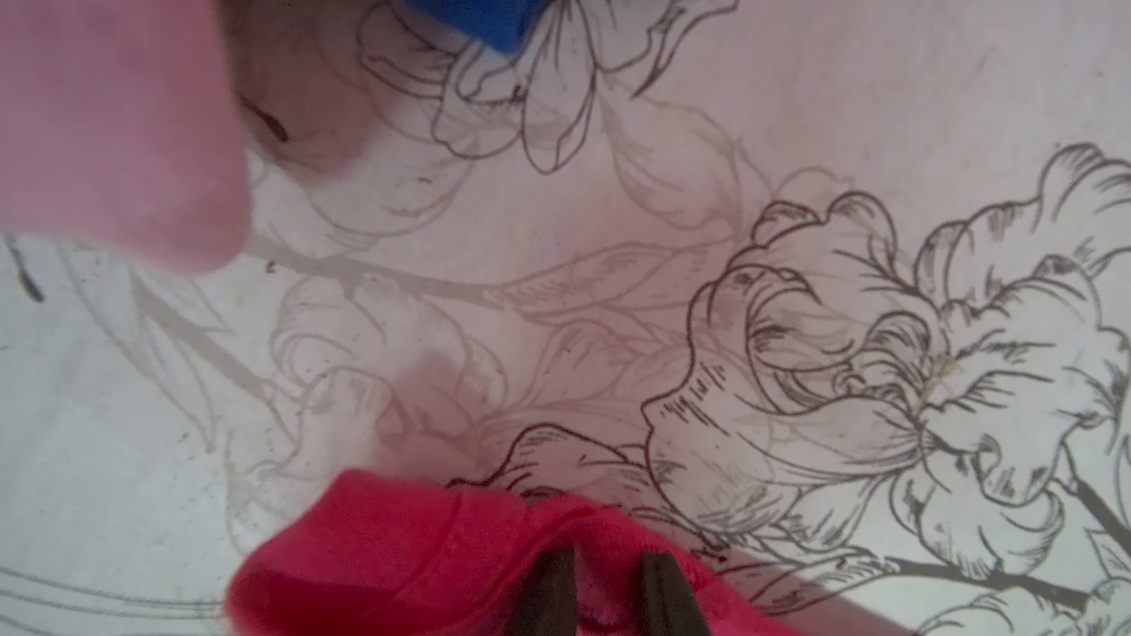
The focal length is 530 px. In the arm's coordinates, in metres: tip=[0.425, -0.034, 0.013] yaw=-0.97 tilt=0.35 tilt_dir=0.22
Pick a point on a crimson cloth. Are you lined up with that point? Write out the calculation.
Crimson cloth: at (424, 612)
Where the gripper would land: (614, 580)
Gap right in the image ~ -0.030 m
Gap up in the image ~ 0.005 m (as if seen from straight overhead; perspective puts the point's pixel below the landing spot)
Image right, in the arm's axes = (cos(yaw), sin(yaw)) = (cos(-0.97), sin(-0.97)) = (0.565, -0.825)
Image up, in the arm's axes = (-sin(yaw), cos(yaw)) = (0.825, 0.565)
Move = gap right * image right + gap up * image up = -0.030 * (0.565, -0.825) + 0.005 * (0.825, 0.565) = (-0.013, 0.028) m
New position = tip + move = (0.425, -0.034) + (-0.013, 0.028) = (0.412, -0.006) m
Length of the move = sqrt((-0.013)**2 + 0.028**2) = 0.031 m
Lined up (within 0.02 m)? 0.031 >= 0.02, so no
